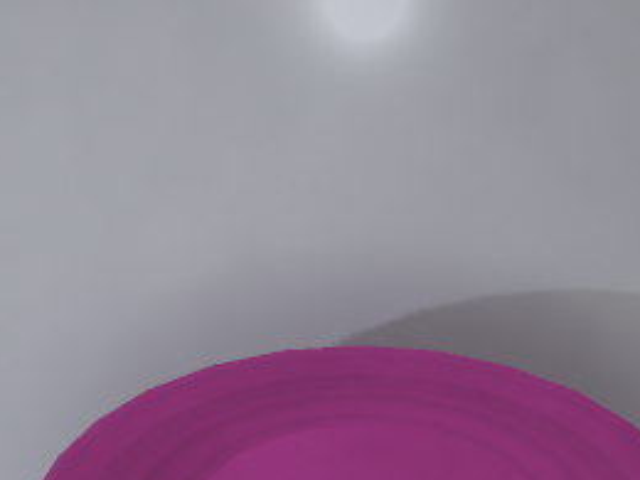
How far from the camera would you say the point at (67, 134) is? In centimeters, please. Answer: Roughly 17.8 centimetres.
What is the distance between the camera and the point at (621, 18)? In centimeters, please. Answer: Roughly 15.8 centimetres.
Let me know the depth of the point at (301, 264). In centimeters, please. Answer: Roughly 19.3 centimetres.
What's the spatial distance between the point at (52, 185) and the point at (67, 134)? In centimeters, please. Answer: Roughly 1.5 centimetres.
